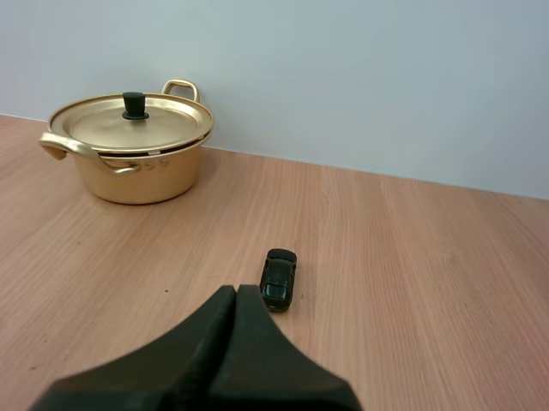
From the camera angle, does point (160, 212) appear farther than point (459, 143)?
No

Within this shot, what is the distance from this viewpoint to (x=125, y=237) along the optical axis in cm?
31.8

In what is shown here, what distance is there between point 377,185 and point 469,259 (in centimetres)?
15.3

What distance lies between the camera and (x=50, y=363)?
0.213 metres

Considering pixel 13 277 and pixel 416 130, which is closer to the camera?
pixel 13 277

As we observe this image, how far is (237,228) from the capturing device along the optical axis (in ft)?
1.139

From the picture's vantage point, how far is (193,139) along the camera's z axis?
0.338 metres

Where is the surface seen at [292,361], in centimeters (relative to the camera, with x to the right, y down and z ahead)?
(0.3, 3.0, 6.6)

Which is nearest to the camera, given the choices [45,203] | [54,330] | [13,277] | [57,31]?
[54,330]

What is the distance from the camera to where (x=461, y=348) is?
25.6 centimetres

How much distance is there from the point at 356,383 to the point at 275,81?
354mm

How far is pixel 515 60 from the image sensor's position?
381 mm

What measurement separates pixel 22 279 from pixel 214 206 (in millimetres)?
184

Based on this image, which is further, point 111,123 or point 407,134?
point 407,134

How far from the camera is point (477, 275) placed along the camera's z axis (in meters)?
0.328

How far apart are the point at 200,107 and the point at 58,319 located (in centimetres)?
27.6

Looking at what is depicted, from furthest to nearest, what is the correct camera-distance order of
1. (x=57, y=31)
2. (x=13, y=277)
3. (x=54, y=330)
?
(x=57, y=31) → (x=13, y=277) → (x=54, y=330)

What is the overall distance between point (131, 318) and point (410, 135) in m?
0.395

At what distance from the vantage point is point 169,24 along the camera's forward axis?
0.405m

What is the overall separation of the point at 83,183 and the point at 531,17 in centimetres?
53.0

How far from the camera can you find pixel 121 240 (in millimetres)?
314

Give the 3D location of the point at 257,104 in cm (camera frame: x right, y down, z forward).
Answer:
(-2.5, -14.2, 44.9)

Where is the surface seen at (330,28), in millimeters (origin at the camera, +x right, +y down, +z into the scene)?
(63, -212, 386)
